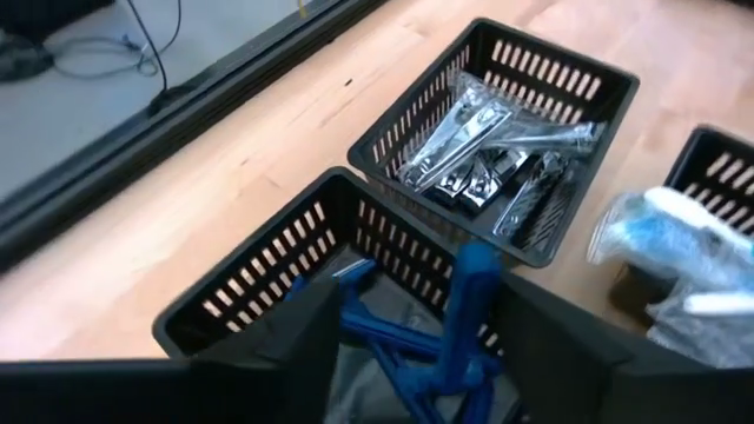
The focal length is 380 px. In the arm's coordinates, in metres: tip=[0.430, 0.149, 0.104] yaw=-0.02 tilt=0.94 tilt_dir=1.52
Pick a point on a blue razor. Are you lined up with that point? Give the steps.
Blue razor: pixel (473, 299)
Going straight down, the gripper lands at: (394, 360)
Offset right in the picture ≈ 0.013 m
Offset up in the picture ≈ -0.010 m, ignoring height (the point only appears above the landing spot because of the viewpoint)
Picture right, in the arm's axes = (cos(yaw), sin(yaw)) = (cos(-0.02), sin(-0.02)) = (1.000, -0.020)
Picture up, in the arm's axes = (-sin(yaw), cos(yaw)) = (0.020, 1.000)
Move = offset right × picture right + offset up × picture up = 0.013 × (1.000, -0.020) + (-0.010) × (0.020, 1.000) = (0.013, -0.010) m
Target = tip + move = (0.430, 0.149) + (0.013, -0.010) = (0.443, 0.139) m
Length of the move = √(0.013² + (-0.010)²) = 0.016 m
Lined up (within 0.02 m)? 0.016 < 0.02, so yes
